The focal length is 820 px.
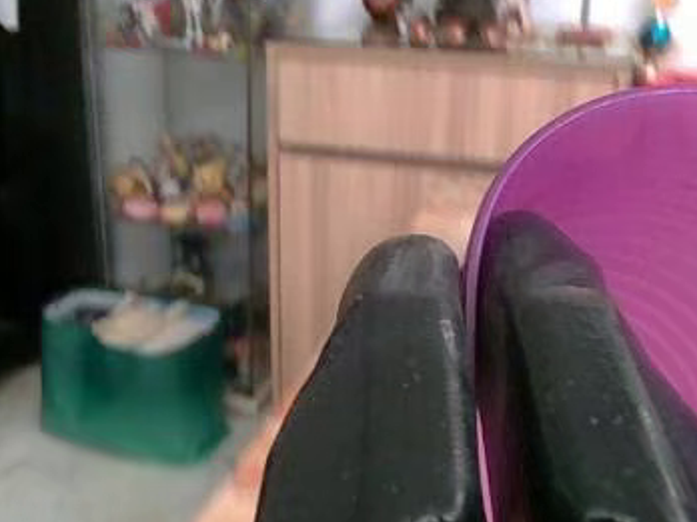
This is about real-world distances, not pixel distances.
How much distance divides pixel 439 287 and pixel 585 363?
1.6 centimetres

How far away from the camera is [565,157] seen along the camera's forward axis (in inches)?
4.51

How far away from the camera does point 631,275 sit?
133 millimetres

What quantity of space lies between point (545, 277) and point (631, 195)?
5.6cm

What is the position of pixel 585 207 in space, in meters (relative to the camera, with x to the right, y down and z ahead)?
(0.037, -0.009, 0.126)

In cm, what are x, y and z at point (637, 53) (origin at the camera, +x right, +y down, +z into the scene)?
(56.9, -41.0, 154.6)

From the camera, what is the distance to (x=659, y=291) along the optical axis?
0.134 metres

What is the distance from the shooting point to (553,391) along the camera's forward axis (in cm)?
6.5

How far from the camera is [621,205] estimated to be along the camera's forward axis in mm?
127

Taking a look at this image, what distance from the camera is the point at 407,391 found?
2.51 inches

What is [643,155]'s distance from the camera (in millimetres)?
121

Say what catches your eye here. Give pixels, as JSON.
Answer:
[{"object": "green bin", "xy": [133, 379]}, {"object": "wooden cabinet", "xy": [375, 161]}]

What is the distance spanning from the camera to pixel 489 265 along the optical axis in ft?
0.286
